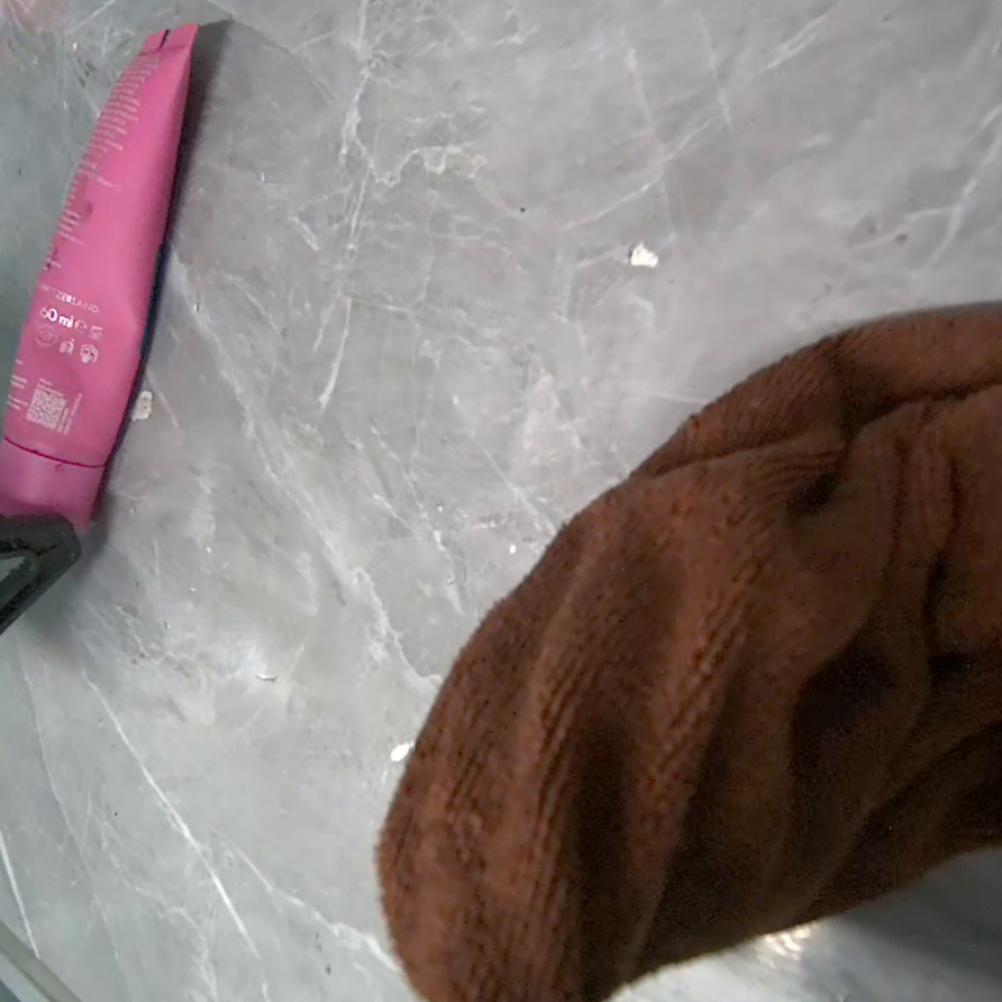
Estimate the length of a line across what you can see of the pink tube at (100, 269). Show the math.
Physical size ≈ 3.6 cm
Edge pixels: (48, 258), (154, 281)
Size in the image = √((154 − 48)² + (281 − 258)²) = 108 px
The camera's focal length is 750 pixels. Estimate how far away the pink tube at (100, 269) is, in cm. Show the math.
Distance from the camera = focal length × physical size ÷ size in the image = 750 × 3.6 ÷ 108 = 25.0 cm
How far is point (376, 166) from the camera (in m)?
0.189
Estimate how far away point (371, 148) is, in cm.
19.1
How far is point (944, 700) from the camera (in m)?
0.108
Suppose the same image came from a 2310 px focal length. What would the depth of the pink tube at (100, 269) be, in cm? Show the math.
Distance from the camera = focal length × physical size ÷ size in the image = 2310 × 3.6 ÷ 108 = 77.0 cm
